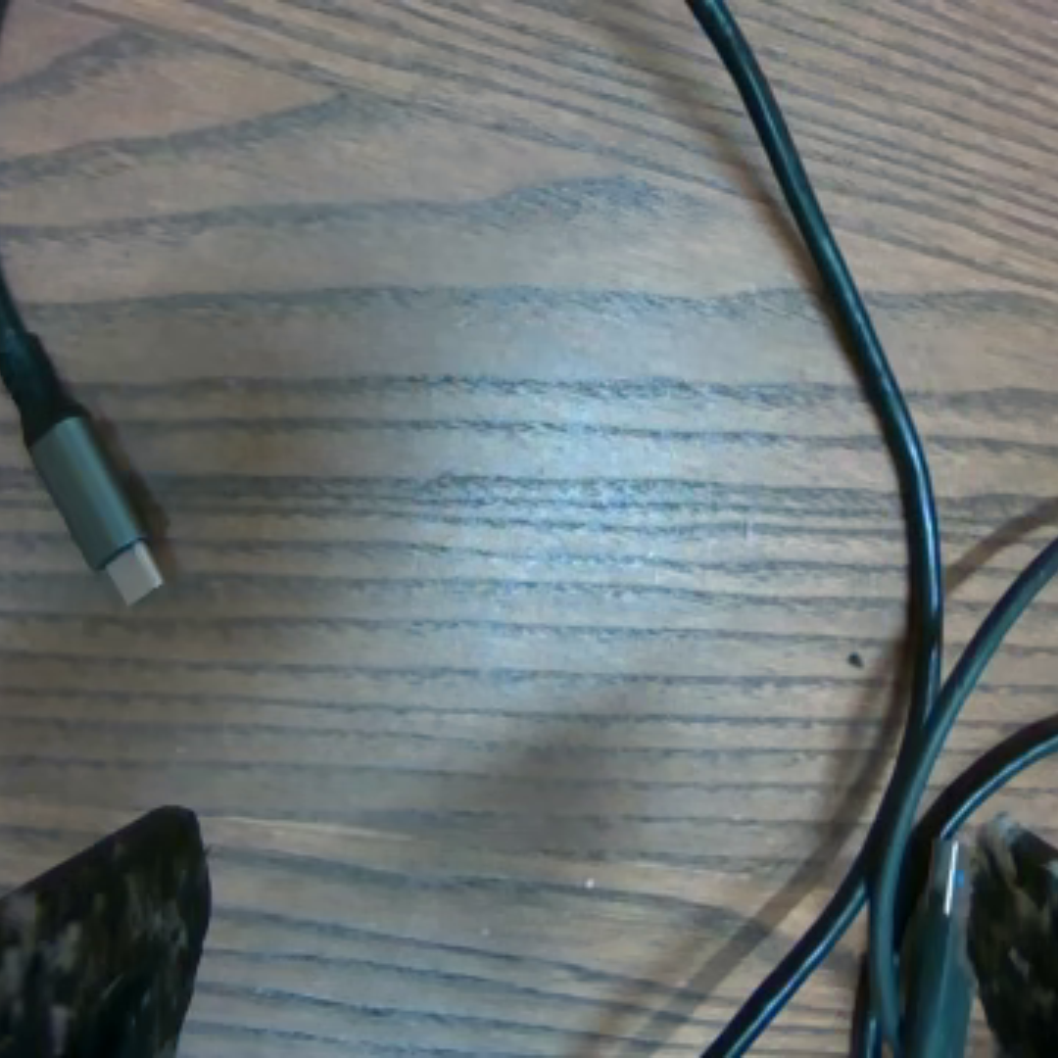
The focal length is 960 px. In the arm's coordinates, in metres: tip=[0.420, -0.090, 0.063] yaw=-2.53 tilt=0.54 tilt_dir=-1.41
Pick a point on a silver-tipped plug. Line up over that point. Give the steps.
Silver-tipped plug: at (66, 454)
Where the gripper would land: (491, 739)
Error right in the picture ≈ -0.065 m
Error up in the picture ≈ 0.045 m
Picture right, in the arm's axes = (cos(yaw), sin(yaw)) = (cos(-2.53), sin(-2.53)) = (-0.819, -0.574)
Picture up, in the arm's axes = (-sin(yaw), cos(yaw)) = (0.574, -0.819)
Move = error right · picture right + error up · picture up = -0.065 · (-0.819, -0.574) + 0.045 · (0.574, -0.819) = (0.079, 0.000) m
New position = tip + move = (0.420, -0.090) + (0.079, 0.000) = (0.499, -0.090) m
Distance to move = √(0.079² + 0.000²) = 0.079 m
Lined up before moving (within 0.02 m)? 0.079 ≥ 0.02, so no
